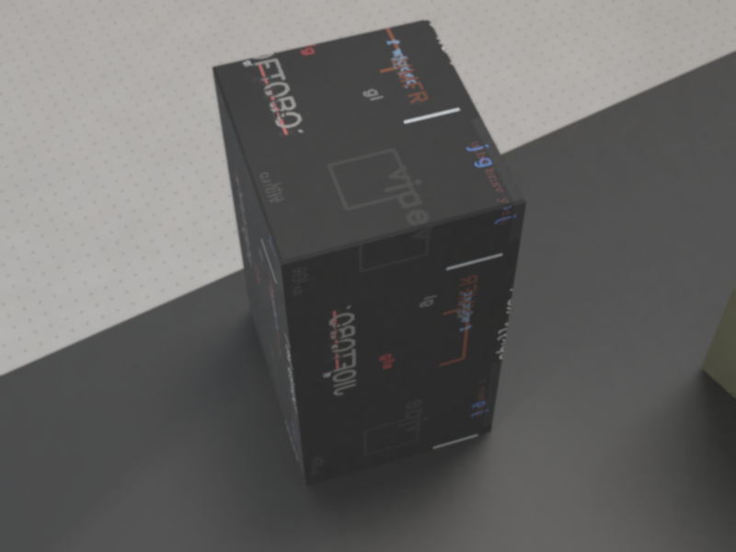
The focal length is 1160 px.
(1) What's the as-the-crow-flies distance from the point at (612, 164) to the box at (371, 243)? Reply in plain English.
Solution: About 21.0 cm apart.
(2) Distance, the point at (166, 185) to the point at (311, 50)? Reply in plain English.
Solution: I'd say 138.6 cm.
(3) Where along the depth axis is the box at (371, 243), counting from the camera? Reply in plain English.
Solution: The depth is 29.8 cm.
